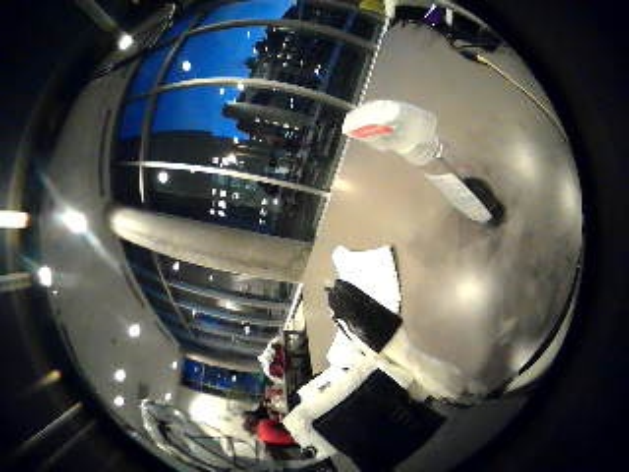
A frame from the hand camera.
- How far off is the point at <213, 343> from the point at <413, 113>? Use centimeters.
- Just about 686 cm.
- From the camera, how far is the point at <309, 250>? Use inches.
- 79 in, roughly.
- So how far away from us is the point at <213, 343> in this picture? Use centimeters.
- That's 399 cm.
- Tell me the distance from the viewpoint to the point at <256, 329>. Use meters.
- Estimated at 4.30 m.
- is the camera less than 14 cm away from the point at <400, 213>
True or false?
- False
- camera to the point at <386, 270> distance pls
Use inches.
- Roughly 13 in from the viewpoint.
